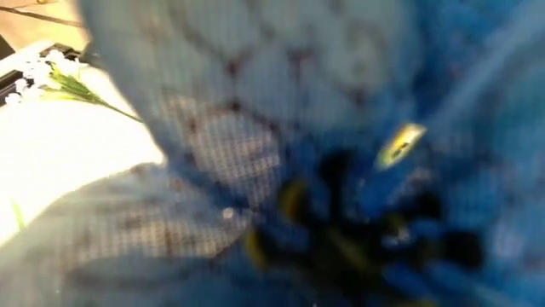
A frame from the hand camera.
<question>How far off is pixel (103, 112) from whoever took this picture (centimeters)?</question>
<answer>53.9</answer>
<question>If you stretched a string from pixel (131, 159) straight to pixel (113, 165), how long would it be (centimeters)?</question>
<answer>2.9</answer>
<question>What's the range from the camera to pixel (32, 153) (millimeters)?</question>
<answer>486</answer>
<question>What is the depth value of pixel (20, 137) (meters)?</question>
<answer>0.515</answer>
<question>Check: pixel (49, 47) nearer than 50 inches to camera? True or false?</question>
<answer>True</answer>
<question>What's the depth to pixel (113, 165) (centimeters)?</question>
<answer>45.0</answer>
